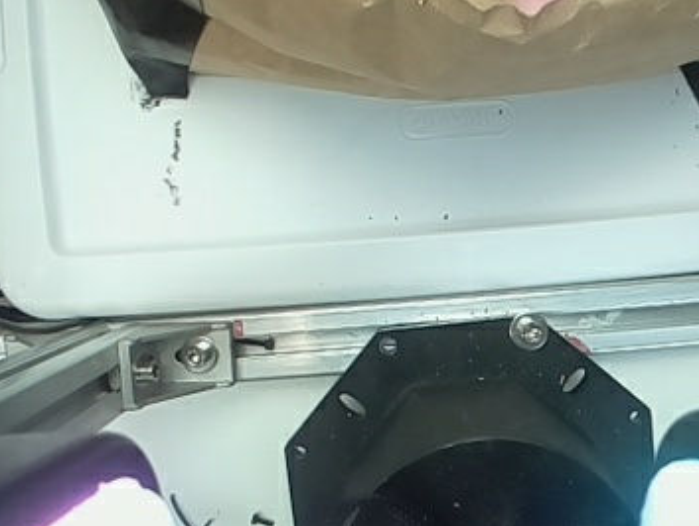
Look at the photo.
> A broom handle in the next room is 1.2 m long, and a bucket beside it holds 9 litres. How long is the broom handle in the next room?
The broom handle is 1.2 m long.
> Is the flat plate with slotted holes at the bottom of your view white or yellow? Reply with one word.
Black
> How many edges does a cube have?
Twelve edges
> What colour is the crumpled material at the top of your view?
Brown, with black parts
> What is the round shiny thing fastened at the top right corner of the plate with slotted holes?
A metal screw
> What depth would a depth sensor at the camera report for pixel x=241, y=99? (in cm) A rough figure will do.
28 centimeters.
